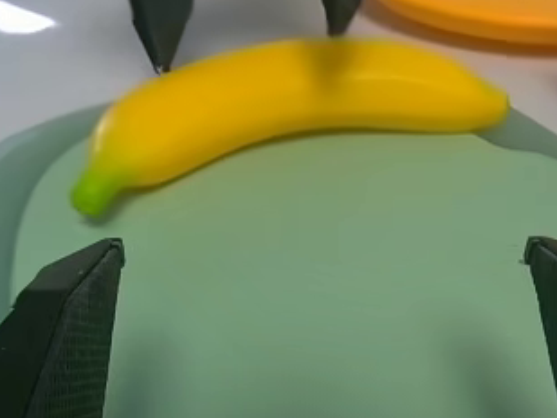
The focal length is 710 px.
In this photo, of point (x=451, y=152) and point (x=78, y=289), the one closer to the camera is point (x=78, y=289).
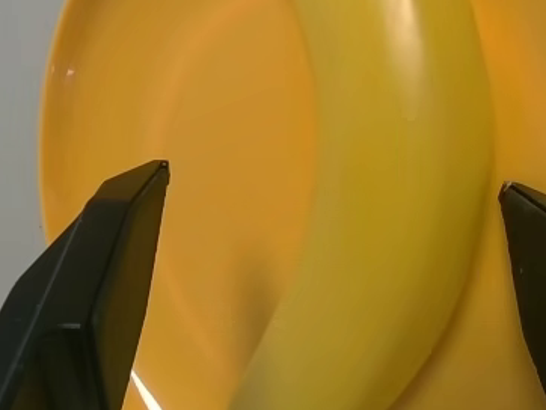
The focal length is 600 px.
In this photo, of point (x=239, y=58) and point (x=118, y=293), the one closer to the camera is point (x=118, y=293).
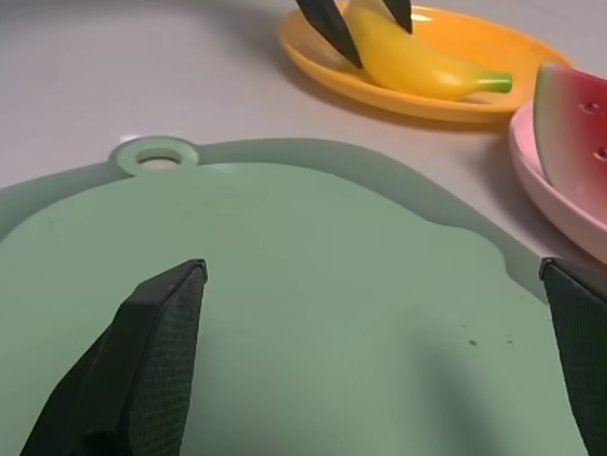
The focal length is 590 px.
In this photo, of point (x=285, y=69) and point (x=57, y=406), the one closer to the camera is point (x=57, y=406).
